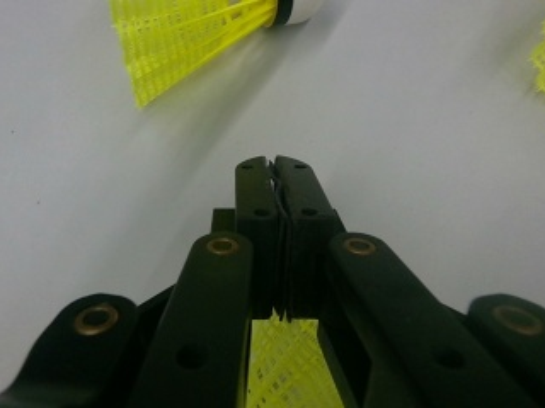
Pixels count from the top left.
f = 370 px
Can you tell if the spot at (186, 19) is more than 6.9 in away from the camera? no
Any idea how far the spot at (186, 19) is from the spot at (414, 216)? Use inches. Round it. 4 in or so.
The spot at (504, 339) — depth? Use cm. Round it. It's about 6 cm away.
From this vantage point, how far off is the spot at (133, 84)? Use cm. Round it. Estimated at 11 cm.
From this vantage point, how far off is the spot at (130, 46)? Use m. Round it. About 0.10 m from the camera.
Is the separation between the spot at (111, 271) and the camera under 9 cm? no
